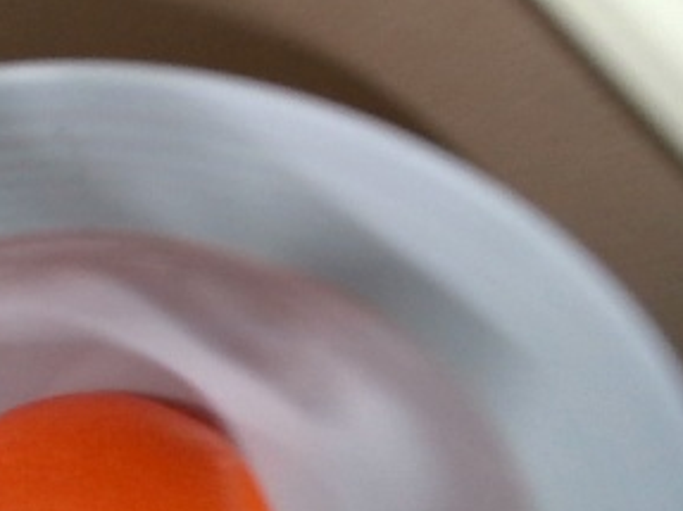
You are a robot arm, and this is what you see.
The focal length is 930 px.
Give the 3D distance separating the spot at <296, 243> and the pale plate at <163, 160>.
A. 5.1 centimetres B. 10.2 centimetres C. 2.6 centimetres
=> C.
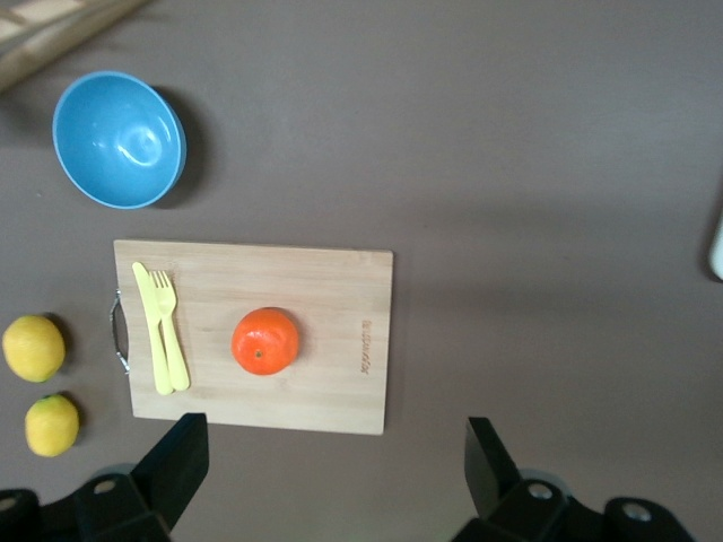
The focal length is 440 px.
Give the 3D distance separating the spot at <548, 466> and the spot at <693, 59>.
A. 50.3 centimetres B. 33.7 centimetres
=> A.
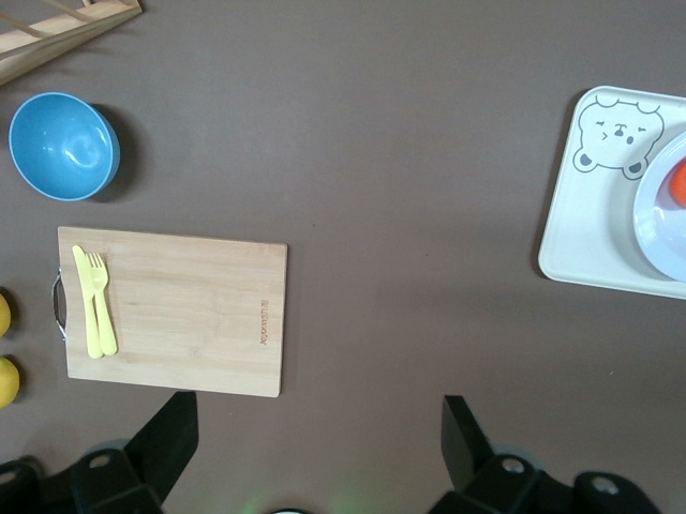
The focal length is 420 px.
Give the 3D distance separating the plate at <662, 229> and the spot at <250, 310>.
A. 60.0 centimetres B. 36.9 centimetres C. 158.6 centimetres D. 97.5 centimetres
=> A.
